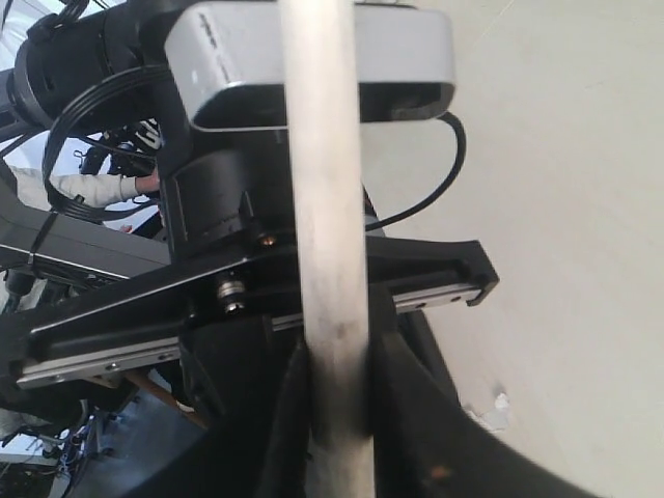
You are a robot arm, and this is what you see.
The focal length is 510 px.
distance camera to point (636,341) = 343 mm
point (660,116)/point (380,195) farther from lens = point (380,195)
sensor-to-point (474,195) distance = 554 mm
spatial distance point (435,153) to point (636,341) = 365 mm
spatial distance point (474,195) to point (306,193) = 485 mm
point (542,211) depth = 465 mm
